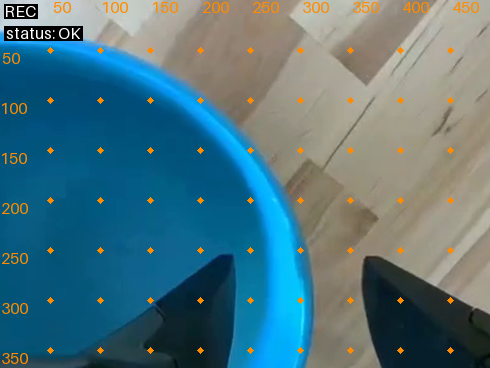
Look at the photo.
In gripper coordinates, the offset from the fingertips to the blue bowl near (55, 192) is 9.7 centimetres left, 0.5 centimetres up and 5.9 centimetres forward.
